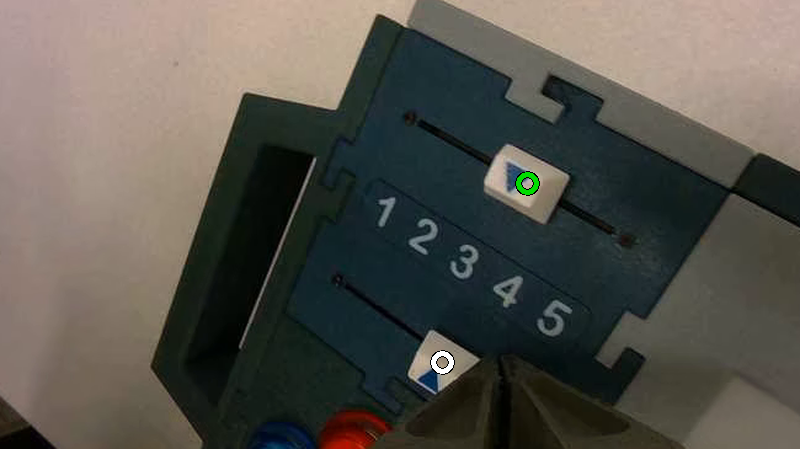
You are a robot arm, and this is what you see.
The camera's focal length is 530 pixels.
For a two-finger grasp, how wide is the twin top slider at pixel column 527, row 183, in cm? I'd put it at 1.4cm.
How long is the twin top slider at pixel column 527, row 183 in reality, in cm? I make the twin top slider at pixel column 527, row 183 about 1.9cm.
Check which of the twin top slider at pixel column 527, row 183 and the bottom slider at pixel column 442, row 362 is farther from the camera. Looks like the bottom slider.
